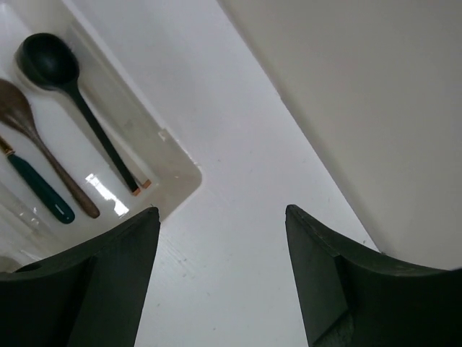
In a left-to-right scan of the image, is the brown spoon at [41, 146] met after or before the midpoint?
A: before
B: after
Answer: A
To drag the black spoon at [73, 95] toward the middle of the image, which side of it do you hold, left or right?
A: right
B: left
Answer: A
Which side should I shove the brown spoon at [41, 146] from, left or right, so it slides out of the frame across the more distant side edge?
A: left
B: right
Answer: A
Which direction, right or left, would the black spoon at [73, 95] travel in this view if relocated to the gripper's other side?
A: left
B: right
Answer: B
